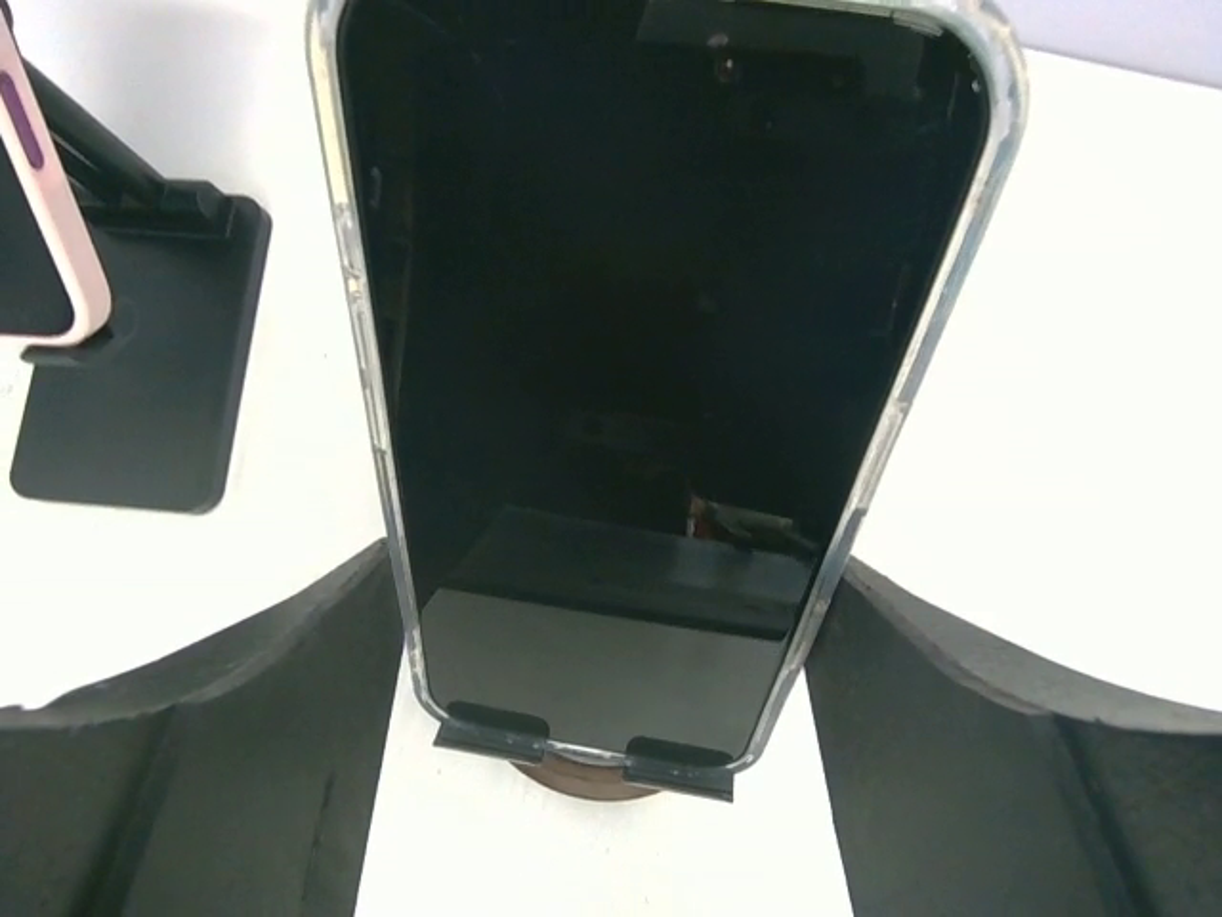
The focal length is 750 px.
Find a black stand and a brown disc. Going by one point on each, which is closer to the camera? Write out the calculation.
Black stand: pixel (128, 421), depth: about 25.0 cm
Brown disc: pixel (583, 782), depth: about 22.5 cm
Comparison: 22.5 < 25.0
Closer: brown disc
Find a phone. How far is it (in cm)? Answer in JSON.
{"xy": [52, 277], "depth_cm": 17.4}
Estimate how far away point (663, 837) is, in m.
0.230
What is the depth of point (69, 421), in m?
0.250
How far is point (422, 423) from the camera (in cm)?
9.1
